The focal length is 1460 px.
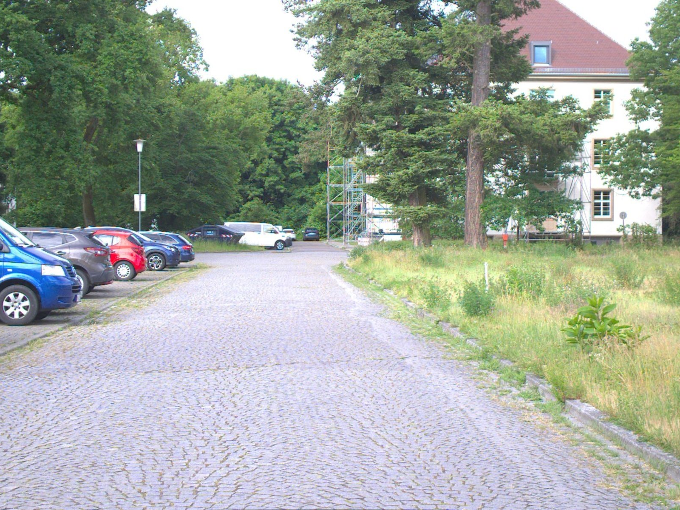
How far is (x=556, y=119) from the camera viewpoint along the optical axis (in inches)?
2434

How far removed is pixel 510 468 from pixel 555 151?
55.2 meters

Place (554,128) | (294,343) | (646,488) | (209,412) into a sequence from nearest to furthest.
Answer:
(646,488), (209,412), (294,343), (554,128)

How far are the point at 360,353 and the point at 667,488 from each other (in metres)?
9.01

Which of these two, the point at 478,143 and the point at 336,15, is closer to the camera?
the point at 336,15

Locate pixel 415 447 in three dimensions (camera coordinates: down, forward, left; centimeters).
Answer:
(133, 1017, -52)

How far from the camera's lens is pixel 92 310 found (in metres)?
28.1

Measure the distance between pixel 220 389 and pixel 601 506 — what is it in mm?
6016

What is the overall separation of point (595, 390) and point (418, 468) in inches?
153

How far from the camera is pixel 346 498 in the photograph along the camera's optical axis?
8233 mm

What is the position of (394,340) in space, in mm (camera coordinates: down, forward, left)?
(1183, 20386, -763)

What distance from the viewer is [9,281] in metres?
23.7

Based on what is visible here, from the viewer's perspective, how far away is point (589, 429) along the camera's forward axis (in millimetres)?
11765

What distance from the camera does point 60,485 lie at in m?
8.66

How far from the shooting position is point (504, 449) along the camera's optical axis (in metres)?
10.4

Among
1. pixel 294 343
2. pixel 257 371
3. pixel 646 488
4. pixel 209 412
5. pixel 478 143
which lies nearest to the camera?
pixel 646 488

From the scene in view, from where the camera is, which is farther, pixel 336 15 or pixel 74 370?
pixel 336 15

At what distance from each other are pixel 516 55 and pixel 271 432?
5692cm

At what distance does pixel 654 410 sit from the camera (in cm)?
1104

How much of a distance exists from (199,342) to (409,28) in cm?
4803

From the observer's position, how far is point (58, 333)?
21.9 metres

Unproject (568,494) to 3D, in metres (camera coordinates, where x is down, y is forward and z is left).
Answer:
(1.41, 8.68, -1.36)

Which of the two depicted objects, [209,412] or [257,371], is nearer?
[209,412]
